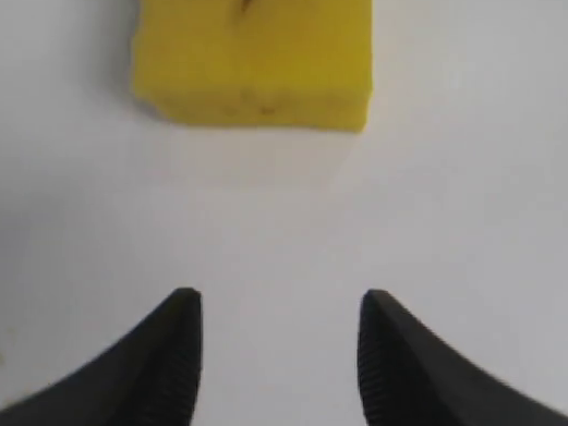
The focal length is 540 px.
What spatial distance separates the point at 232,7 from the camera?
23.5 cm

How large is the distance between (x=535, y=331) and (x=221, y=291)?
150 millimetres

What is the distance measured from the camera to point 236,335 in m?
0.267

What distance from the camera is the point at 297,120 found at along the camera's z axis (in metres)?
0.265

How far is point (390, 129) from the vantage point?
0.275 metres

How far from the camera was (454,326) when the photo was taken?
0.259 m

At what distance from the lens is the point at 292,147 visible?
0.278 metres

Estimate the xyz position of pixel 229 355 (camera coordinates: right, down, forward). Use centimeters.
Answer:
(-2.7, 7.1, 26.6)

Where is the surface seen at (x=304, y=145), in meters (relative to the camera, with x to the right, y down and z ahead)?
(0.011, -0.035, 0.277)

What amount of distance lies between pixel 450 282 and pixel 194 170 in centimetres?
14.0

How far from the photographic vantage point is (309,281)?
0.268m

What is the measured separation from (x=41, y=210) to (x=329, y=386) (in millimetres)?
175

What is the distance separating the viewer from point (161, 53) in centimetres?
23.7

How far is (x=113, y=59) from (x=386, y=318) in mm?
244

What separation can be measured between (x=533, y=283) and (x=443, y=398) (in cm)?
20.8

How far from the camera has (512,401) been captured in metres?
0.074

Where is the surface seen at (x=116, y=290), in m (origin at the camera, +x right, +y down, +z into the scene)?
(-0.086, 0.040, 0.276)

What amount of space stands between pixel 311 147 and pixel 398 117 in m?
0.047
